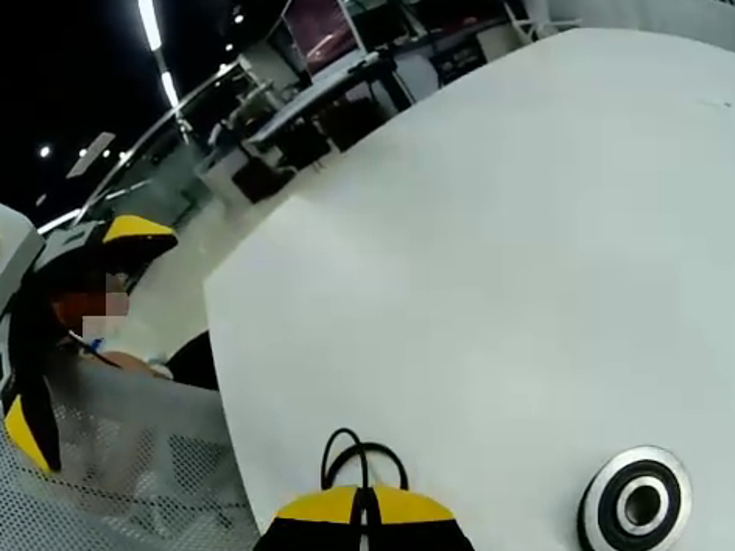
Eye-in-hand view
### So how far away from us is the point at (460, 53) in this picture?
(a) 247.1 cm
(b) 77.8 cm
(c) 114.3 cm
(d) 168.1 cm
d

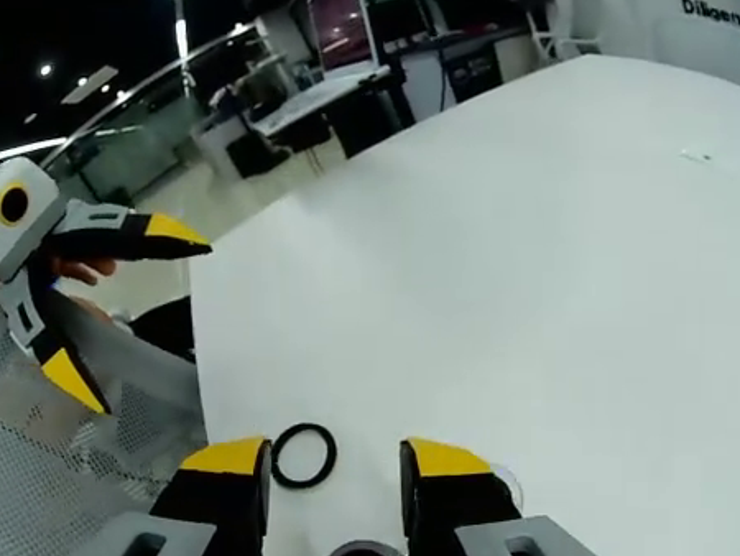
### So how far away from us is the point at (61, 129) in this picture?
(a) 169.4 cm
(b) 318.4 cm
b

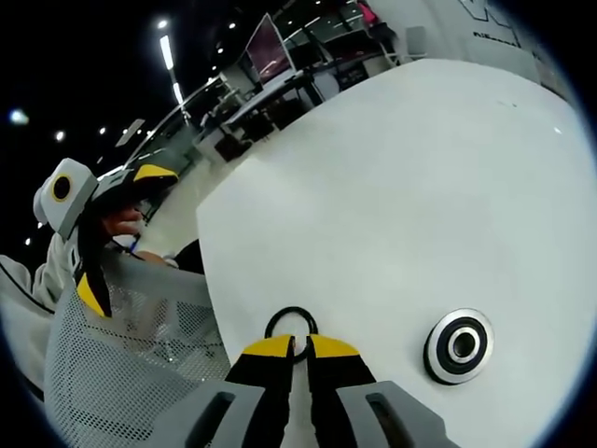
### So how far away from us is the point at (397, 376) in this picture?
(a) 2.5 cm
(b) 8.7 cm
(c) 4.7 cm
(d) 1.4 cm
b

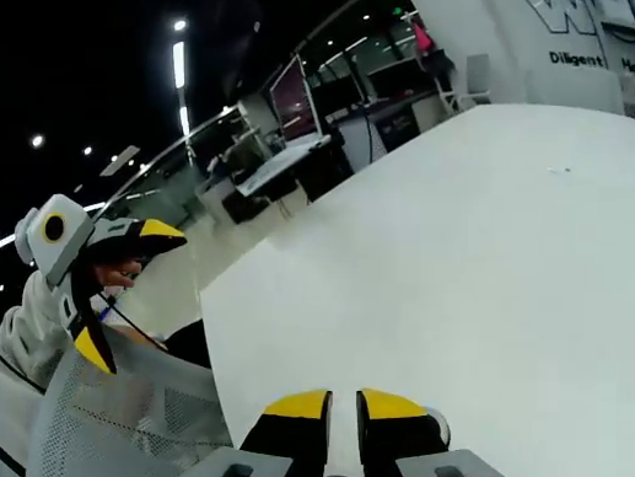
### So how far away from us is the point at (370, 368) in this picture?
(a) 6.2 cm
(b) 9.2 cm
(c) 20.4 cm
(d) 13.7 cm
c

